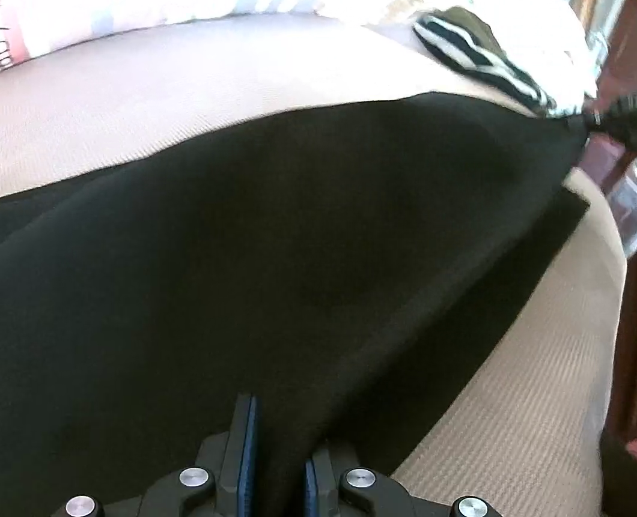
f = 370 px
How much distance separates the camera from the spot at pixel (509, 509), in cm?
11.7

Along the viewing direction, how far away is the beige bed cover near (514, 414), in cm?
15.2

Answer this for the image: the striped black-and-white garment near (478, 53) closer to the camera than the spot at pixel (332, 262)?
no

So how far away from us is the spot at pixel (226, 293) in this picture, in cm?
14.6

